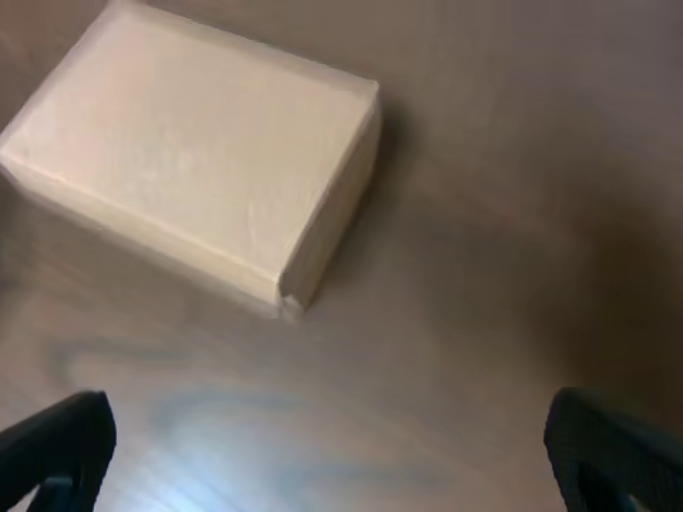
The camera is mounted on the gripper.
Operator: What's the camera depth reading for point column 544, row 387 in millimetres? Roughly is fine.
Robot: 317
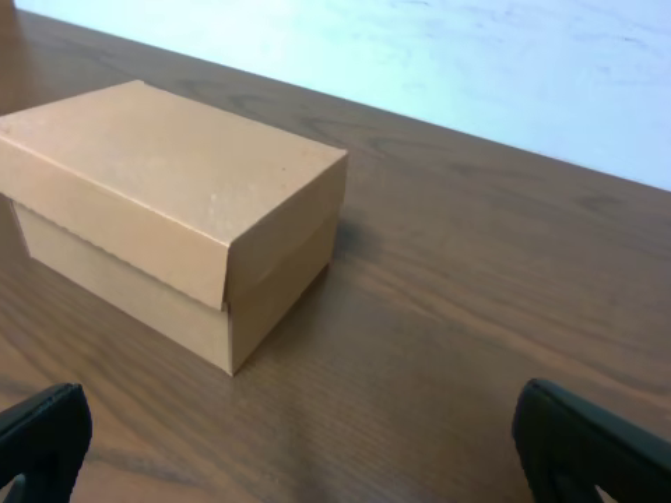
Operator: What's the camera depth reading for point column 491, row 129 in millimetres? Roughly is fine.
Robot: 602
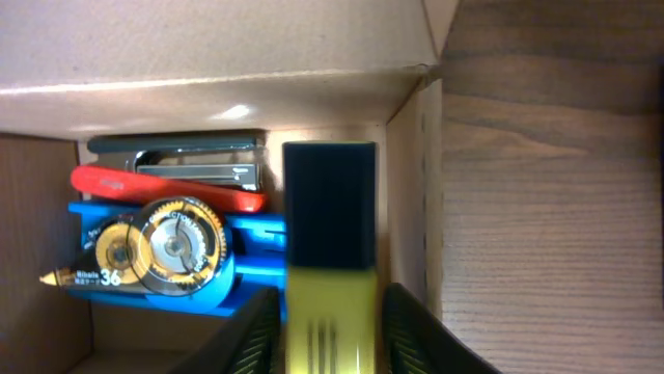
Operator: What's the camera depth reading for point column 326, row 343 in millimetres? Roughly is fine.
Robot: 82
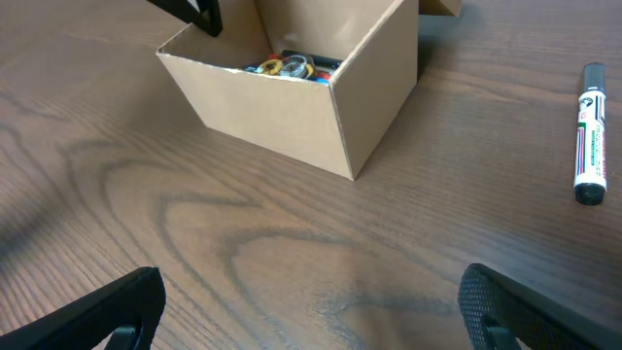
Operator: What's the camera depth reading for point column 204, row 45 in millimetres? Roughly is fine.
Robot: 314
